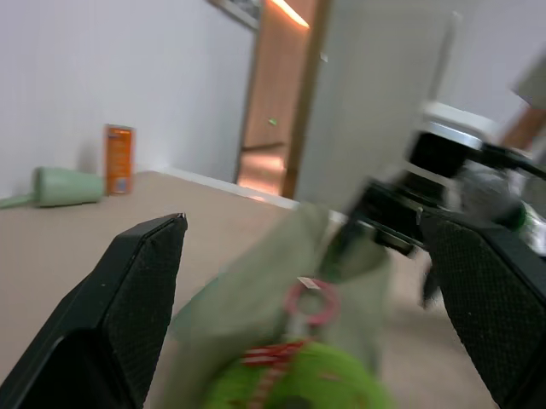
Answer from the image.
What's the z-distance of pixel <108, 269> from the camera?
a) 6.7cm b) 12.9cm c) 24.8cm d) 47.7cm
a
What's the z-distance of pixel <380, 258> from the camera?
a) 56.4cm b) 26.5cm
b
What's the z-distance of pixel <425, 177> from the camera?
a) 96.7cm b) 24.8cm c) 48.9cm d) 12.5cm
b
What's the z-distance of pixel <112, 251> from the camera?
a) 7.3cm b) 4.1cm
a
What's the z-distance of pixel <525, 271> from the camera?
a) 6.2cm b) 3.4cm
a
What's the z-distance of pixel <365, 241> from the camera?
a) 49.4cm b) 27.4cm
b
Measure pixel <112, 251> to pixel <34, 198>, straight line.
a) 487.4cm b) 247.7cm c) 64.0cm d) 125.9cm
c
